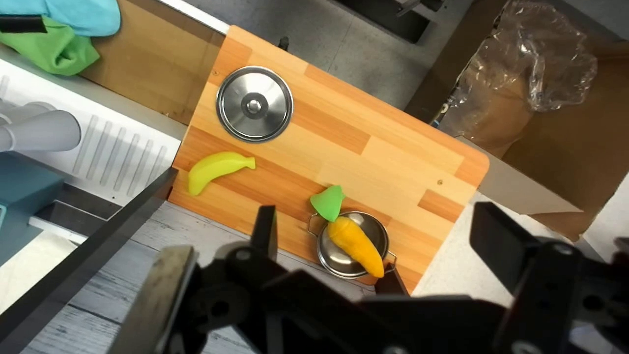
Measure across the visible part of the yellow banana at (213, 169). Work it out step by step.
Physical size ≈ 8.0 cm
Edge pixels: (188, 182), (243, 156)
Apparent size = √((243 - 188)² + (182 - 156)²) = 61 px
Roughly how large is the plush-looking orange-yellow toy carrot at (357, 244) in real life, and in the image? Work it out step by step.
Physical size ≈ 9.1 cm
Edge pixels: (332, 222), (383, 267)
Apparent size = √((383 - 332)² + (267 - 222)²) = 68 px
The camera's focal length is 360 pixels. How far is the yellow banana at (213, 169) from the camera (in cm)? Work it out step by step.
Distance from the camera = focal length × physical size / apparent size = 360 × 8.0 / 61 = 47.2 cm
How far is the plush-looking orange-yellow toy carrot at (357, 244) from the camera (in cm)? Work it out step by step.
Distance from the camera = focal length × physical size / apparent size = 360 × 9.1 / 68 = 48.2 cm
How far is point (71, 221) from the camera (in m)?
0.424
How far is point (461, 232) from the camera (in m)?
1.260
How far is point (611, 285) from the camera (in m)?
0.110
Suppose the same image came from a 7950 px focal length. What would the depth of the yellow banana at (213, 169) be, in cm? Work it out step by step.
Distance from the camera = focal length × physical size / apparent size = 7950 × 8.0 / 61 = 1042.6 cm
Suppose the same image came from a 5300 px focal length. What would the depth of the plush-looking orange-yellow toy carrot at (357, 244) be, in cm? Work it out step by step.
Distance from the camera = focal length × physical size / apparent size = 5300 × 9.1 / 68 = 709.3 cm
